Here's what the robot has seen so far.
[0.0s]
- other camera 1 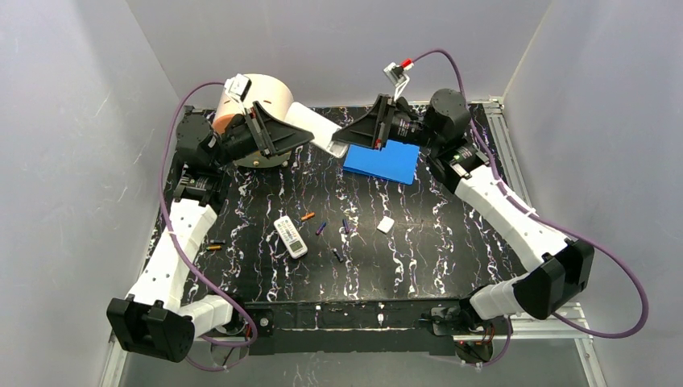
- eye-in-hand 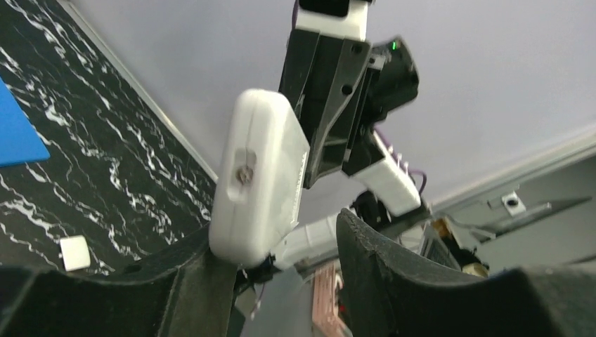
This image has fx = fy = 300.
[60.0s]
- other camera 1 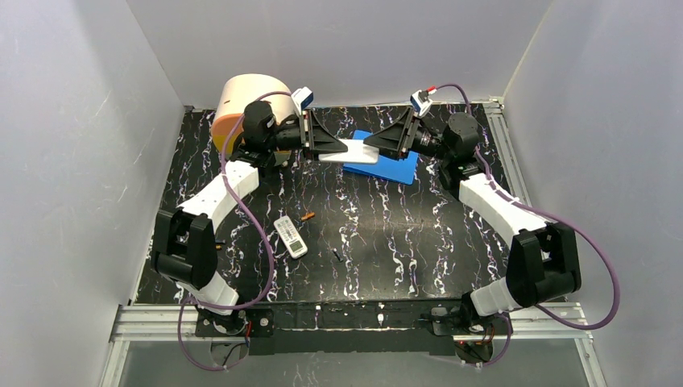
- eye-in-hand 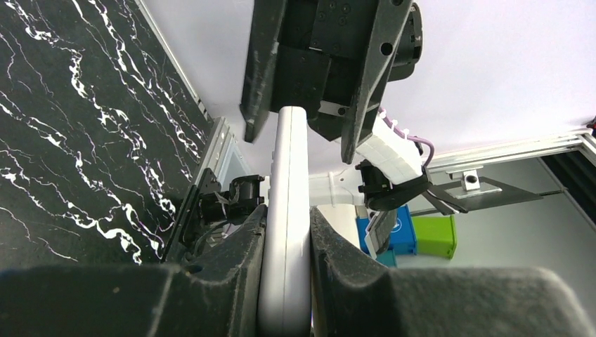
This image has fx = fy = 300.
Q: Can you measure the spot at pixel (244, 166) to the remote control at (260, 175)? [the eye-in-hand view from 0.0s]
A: 6 mm.
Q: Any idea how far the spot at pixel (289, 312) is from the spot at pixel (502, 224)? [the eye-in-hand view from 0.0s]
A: 607 mm.
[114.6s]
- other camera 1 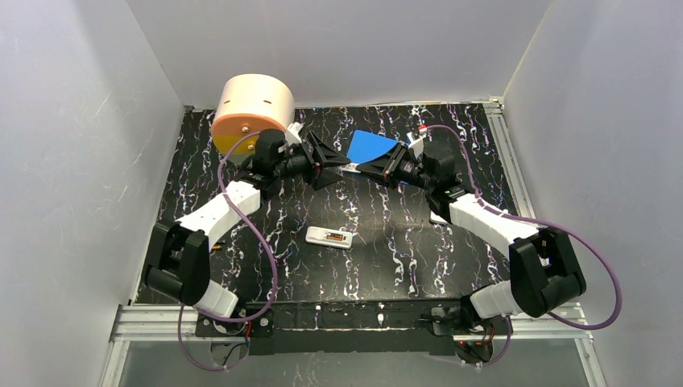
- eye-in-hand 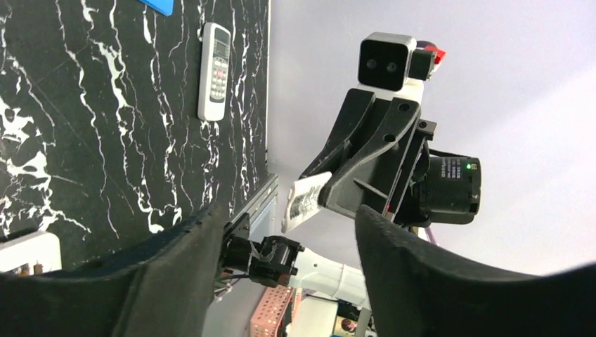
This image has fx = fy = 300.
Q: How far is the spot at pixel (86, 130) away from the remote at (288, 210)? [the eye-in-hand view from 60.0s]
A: 408 mm.
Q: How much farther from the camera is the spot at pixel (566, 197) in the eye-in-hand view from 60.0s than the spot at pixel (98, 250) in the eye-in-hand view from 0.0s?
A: 2290 mm.
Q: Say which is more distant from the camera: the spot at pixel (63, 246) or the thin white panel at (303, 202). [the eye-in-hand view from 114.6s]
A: The spot at pixel (63, 246).
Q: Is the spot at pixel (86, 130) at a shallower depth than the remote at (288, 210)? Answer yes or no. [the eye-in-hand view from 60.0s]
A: No.
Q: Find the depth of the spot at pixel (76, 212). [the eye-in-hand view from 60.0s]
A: 373 mm.
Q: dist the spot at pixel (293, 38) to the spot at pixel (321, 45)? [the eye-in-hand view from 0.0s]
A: 22 mm.
